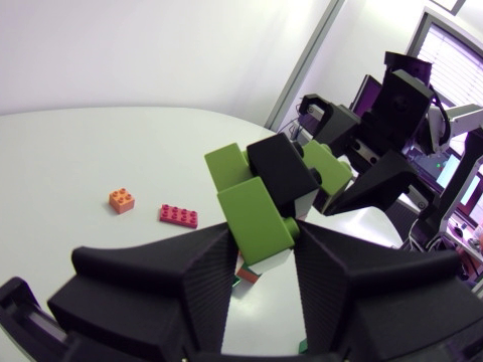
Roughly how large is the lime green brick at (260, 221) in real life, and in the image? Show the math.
Real size ≈ 3.1 cm
Opposite edges: (243, 182), (275, 254)
Apparent size = √((275 − 243)² + (254 − 182)²) = 79 px
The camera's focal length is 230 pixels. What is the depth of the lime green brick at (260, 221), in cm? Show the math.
Distance = focal length × real size / apparent size = 230 × 3.1 / 79 = 9.0 cm
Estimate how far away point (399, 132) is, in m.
0.174
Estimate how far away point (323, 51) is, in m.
1.767
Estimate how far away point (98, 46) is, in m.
0.437
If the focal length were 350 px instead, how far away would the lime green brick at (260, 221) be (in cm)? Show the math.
Distance = focal length × real size / apparent size = 350 × 3.1 / 79 = 13.7 cm
